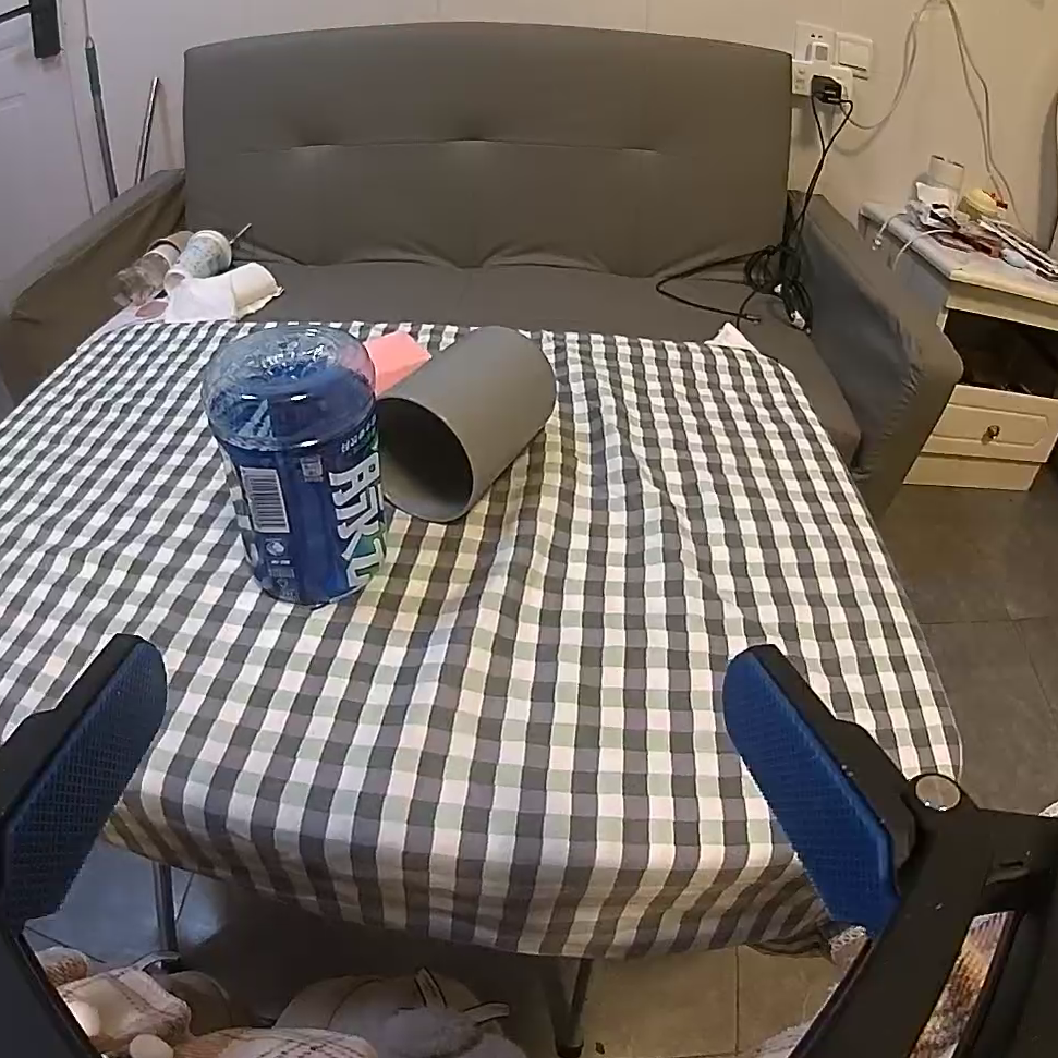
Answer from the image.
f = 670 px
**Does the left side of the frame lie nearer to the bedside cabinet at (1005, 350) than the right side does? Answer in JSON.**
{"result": "no"}

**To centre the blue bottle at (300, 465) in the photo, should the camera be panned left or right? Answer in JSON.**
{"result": "left"}

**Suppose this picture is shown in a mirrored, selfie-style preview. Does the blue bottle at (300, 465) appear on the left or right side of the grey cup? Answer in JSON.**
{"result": "right"}

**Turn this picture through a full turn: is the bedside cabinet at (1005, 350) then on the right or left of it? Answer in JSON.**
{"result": "right"}

